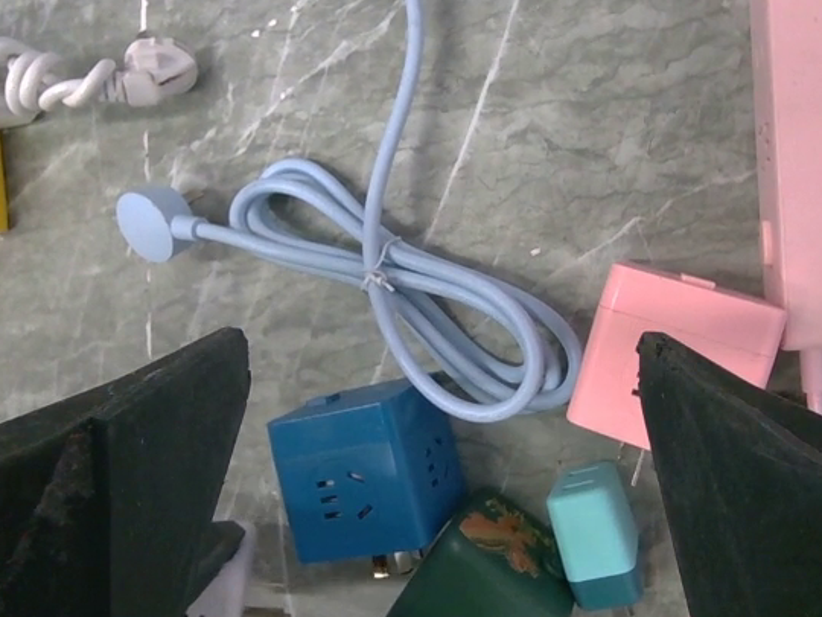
Would the pink power strip at (806, 125) mostly fit inside a crop of the image's right half? yes
Panning a tight window horizontally from the dark green adapter at (478, 590) toward the pink power strip at (806, 125): is that a pan to the right or left? right
With y pointing up, when moving the mouse from the dark green adapter at (478, 590) to the pink power strip at (806, 125), is the vertical offset negative or positive? positive
Would nudging the pink adapter at (696, 314) a little to the right in the camera's view make the gap between the pink adapter at (696, 314) and the gripper larger or smaller? larger
